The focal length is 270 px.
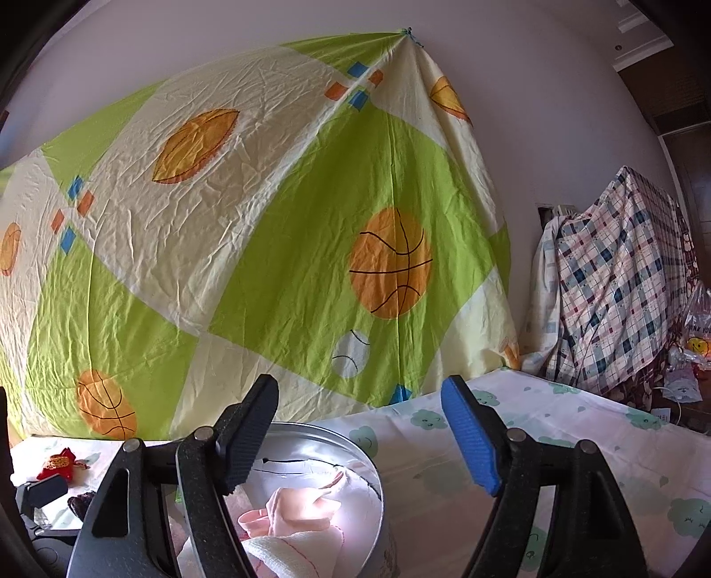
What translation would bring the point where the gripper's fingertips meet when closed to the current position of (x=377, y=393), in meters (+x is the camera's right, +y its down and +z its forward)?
(0.029, 0.103, 0.291)

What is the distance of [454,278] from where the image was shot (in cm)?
42.6

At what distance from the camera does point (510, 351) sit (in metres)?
0.419

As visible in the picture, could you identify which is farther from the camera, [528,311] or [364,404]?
[528,311]

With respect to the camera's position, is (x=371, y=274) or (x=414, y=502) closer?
(x=414, y=502)

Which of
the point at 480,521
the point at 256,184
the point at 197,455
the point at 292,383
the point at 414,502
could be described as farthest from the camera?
the point at 292,383

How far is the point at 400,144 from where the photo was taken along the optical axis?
398 millimetres

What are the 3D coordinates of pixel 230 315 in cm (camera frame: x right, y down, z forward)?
(-18.3, 1.4, 36.1)

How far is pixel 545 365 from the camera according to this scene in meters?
0.441

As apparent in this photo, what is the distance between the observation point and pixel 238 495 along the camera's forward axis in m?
0.224

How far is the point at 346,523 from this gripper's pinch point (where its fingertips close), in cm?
15.0

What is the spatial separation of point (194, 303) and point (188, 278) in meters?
0.036

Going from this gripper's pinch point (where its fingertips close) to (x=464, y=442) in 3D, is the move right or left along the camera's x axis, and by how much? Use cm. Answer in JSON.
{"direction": "right", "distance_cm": 3.8}

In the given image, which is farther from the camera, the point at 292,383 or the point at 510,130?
the point at 510,130

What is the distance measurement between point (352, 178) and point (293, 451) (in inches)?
15.44

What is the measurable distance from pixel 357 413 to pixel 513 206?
0.503 metres

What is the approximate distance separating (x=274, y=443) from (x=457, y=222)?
0.413 meters

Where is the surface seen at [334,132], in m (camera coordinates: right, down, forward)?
(-0.037, -0.272, 0.365)

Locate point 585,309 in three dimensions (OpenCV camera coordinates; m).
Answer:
(0.449, 0.007, 0.402)

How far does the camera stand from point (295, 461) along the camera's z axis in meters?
0.280

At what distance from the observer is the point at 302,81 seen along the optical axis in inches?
13.76

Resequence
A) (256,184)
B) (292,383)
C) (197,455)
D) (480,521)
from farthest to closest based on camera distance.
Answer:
(292,383) > (256,184) > (480,521) > (197,455)

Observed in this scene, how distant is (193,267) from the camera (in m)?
0.332

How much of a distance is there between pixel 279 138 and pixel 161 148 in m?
0.203

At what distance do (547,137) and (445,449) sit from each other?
791mm

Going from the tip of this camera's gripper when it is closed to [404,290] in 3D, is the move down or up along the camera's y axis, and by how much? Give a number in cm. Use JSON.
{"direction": "up", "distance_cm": 6.1}

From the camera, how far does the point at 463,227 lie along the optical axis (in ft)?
1.327
